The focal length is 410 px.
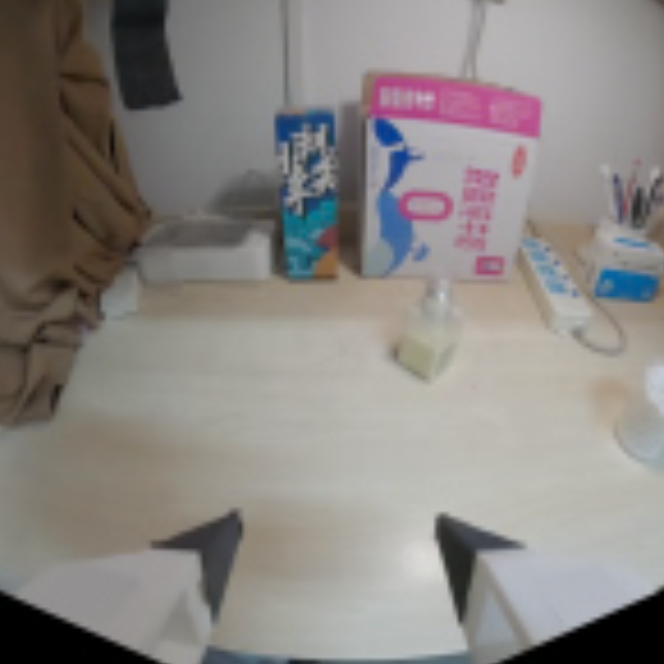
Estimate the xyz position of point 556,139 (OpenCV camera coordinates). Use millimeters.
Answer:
(402, -346, 573)

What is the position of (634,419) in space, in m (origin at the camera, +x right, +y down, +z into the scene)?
(0.306, 0.087, 0.312)

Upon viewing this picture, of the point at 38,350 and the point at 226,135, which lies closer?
the point at 38,350

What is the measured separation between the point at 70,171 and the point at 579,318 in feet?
2.14

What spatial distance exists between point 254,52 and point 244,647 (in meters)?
0.73

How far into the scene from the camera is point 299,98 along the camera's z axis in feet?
1.83

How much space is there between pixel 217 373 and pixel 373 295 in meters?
0.23

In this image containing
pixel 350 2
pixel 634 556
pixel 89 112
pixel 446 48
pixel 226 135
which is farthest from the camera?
pixel 226 135

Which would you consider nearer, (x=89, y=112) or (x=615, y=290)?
(x=89, y=112)

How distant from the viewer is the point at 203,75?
53.0cm

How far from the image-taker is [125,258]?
0.53 metres

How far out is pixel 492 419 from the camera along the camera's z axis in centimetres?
37.1

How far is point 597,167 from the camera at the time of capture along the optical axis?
0.59 m

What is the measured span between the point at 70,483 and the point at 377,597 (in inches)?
11.69

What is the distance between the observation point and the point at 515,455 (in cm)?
33.7

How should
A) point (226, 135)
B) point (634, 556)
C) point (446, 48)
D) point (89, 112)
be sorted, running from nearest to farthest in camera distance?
point (634, 556)
point (89, 112)
point (446, 48)
point (226, 135)

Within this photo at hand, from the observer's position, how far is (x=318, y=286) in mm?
551

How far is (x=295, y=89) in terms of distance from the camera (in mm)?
548

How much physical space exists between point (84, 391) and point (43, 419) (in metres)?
0.06

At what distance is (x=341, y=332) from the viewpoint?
1.555ft

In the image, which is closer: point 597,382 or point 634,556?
point 634,556

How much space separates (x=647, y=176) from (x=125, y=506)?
1.00 m

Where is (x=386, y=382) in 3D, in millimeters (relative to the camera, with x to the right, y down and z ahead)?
(57, 53, 413)
